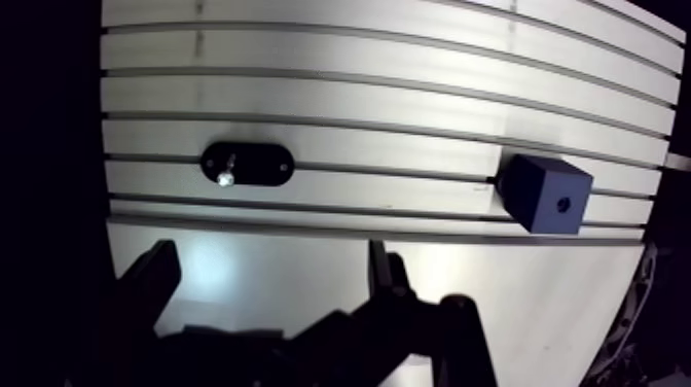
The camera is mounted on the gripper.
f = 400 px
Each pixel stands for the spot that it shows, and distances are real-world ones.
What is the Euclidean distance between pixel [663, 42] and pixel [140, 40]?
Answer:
Going straight from pixel [663, 42] to pixel [140, 40] covers 69.3 centimetres.
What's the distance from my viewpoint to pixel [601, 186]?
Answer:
Pixel [601, 186] is at a depth of 47.1 centimetres.
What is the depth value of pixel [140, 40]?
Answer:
Pixel [140, 40] appears at a camera distance of 36.5 centimetres.
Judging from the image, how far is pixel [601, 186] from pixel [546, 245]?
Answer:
The Euclidean distance from pixel [601, 186] to pixel [546, 245] measures 12.0 centimetres.
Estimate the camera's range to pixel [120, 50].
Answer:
The estimated depth of pixel [120, 50] from the camera is 36.7 centimetres.
